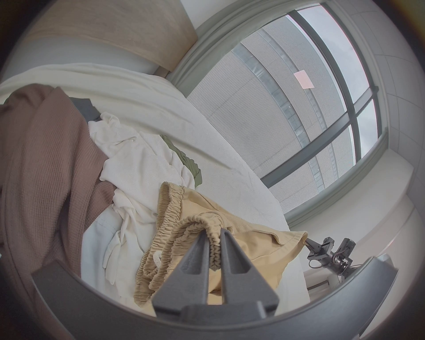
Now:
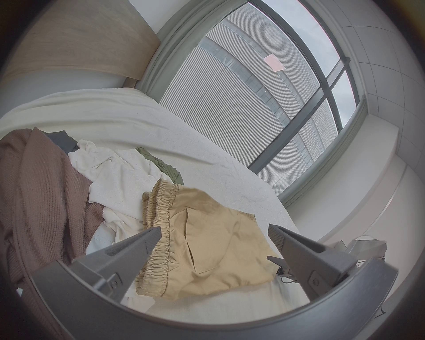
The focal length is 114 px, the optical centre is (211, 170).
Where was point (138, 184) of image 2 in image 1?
[159, 172]
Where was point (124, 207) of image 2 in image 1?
[139, 193]
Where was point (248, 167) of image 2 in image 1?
[261, 179]
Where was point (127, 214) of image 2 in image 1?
[141, 203]
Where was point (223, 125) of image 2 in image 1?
[244, 132]
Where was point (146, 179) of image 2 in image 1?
[168, 168]
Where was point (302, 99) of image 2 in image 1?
[325, 121]
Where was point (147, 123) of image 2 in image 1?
[173, 113]
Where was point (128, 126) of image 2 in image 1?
[156, 111]
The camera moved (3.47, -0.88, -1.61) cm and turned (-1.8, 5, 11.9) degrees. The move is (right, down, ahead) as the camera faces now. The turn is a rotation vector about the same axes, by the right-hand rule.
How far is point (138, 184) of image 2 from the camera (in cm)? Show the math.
Same point in image 1: (159, 172)
Lens distortion: too large to triangulate
Estimated depth ≈ 19.2 cm
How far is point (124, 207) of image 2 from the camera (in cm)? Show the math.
Same point in image 1: (139, 193)
Lens distortion: too large to triangulate
Estimated depth ≈ 14.4 cm
